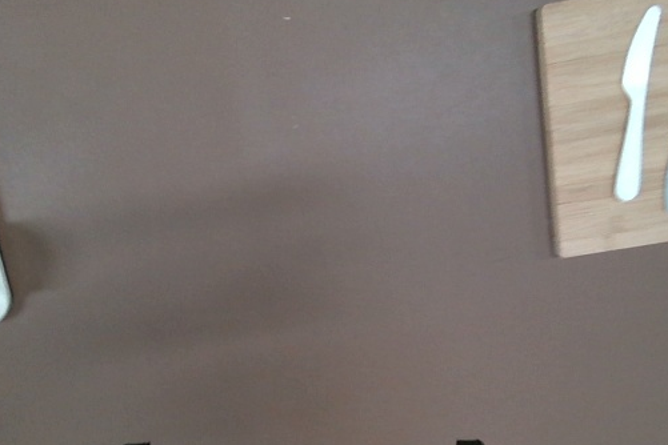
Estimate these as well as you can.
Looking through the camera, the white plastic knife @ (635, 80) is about 47.8 centimetres away.
